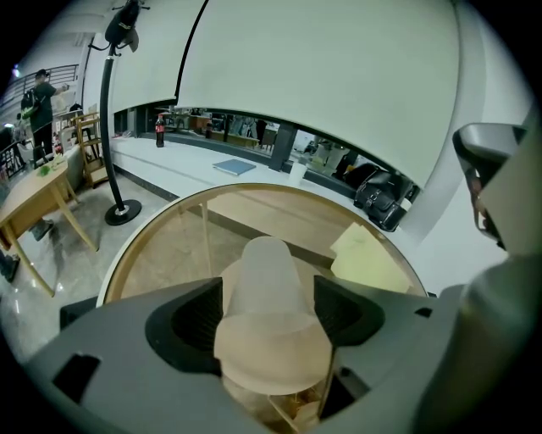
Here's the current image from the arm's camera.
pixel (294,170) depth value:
62 centimeters
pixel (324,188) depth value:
76 centimeters
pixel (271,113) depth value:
56 centimeters
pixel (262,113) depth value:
56 centimeters
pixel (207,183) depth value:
66 centimeters
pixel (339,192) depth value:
77 centimeters
